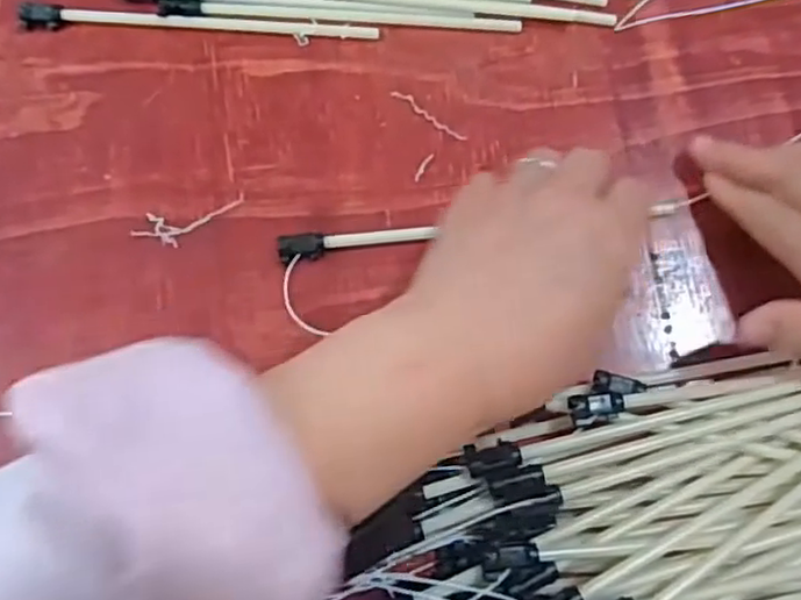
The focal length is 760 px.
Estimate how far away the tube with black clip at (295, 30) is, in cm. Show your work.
Endpoints: (16, 16), (377, 30)
True size: about 20.2 cm
Size in the image = sqrt((377 - 16)^2 + (30 - 16)^2) = 361 px
Depth = focal length * true size / size in the image = 760 * 20.2 / 361 = 42.5 cm
